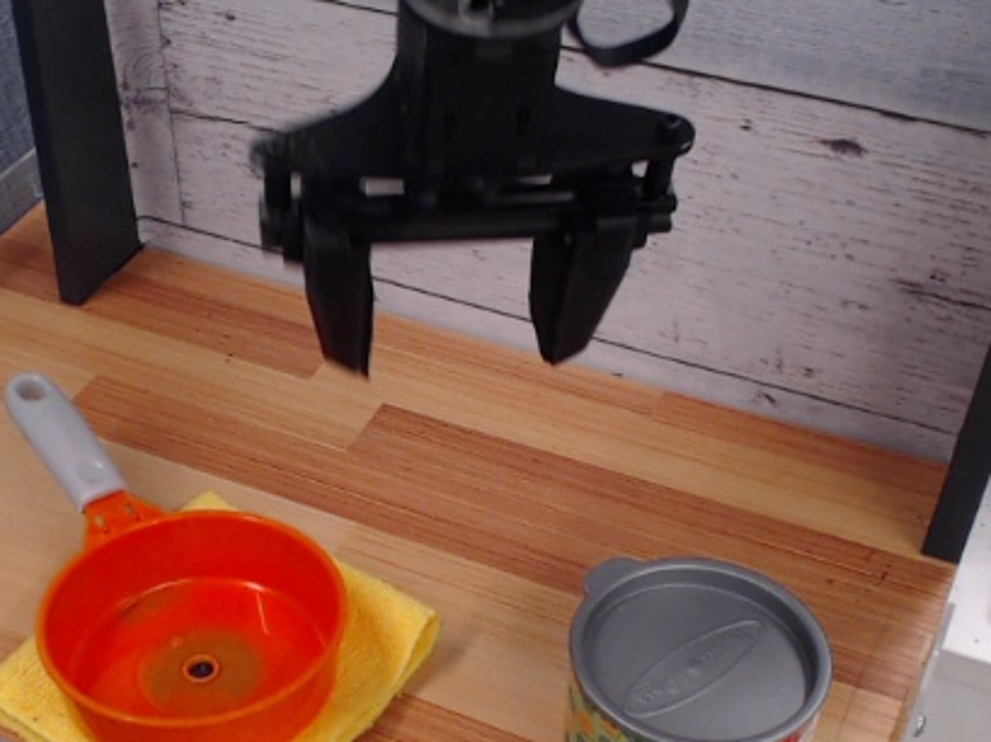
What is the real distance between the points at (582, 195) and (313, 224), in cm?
6.7
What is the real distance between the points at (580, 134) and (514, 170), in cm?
2.0
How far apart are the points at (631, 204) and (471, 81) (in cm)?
5.8
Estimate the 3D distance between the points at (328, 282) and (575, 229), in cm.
6.1
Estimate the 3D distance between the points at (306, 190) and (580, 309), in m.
0.078
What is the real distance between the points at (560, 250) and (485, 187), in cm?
5.4
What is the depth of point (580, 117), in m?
0.346
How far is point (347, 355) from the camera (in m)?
0.381
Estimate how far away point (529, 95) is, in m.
0.319
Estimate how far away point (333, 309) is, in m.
0.364
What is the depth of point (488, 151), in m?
0.331
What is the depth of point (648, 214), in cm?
36.2
